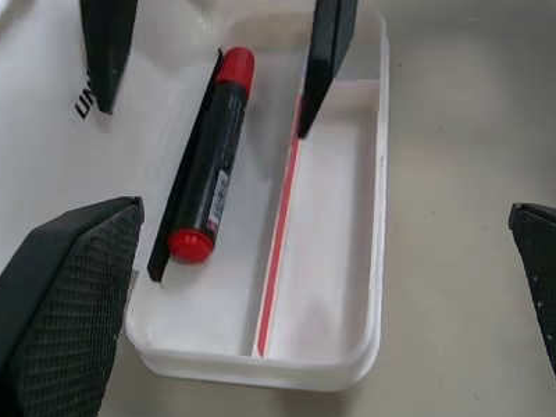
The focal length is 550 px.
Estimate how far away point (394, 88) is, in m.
0.27
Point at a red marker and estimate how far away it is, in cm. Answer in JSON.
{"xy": [209, 159], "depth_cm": 23.0}
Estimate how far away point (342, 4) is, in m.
0.20
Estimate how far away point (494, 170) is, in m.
0.23
